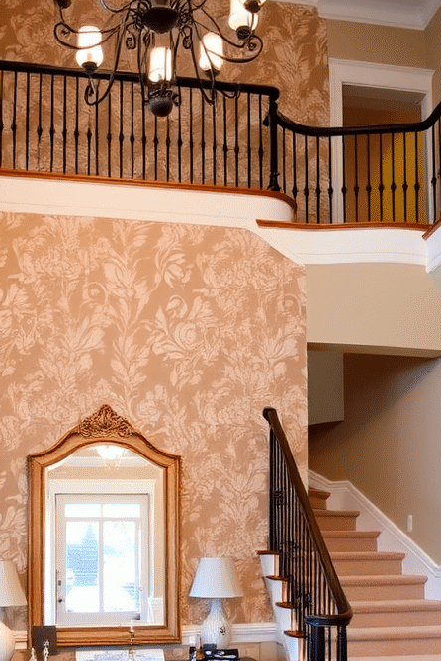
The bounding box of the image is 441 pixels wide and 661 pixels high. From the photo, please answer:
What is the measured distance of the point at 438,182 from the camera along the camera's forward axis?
744 centimetres

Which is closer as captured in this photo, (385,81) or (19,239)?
(19,239)

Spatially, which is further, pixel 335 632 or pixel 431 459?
pixel 431 459

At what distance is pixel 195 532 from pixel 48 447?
1.08 metres

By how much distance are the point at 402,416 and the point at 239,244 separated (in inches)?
84.8

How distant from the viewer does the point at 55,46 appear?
7609 millimetres

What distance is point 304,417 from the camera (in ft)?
19.8

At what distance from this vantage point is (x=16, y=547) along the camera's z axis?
17.4 feet

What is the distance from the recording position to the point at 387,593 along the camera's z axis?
6.55 metres

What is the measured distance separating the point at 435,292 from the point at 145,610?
9.98 ft

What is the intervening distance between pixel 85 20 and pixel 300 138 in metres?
2.08

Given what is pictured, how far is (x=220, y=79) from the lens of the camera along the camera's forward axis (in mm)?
7871

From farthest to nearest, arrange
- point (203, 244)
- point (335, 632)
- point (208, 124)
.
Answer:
point (208, 124) > point (203, 244) > point (335, 632)

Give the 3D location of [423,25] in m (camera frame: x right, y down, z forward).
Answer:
(1.83, -2.77, 8.91)

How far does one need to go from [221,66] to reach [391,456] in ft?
11.3

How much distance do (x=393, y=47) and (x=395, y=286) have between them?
125 inches

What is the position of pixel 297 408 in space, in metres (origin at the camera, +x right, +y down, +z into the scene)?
(0.50, 0.53, 6.01)

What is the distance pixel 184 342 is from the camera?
5852mm

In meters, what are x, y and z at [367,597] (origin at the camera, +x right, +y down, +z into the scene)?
(1.07, 1.94, 6.49)

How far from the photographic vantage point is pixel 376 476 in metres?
7.63

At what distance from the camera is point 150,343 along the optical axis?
19.0 ft

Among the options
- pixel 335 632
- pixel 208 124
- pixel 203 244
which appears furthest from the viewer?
pixel 208 124
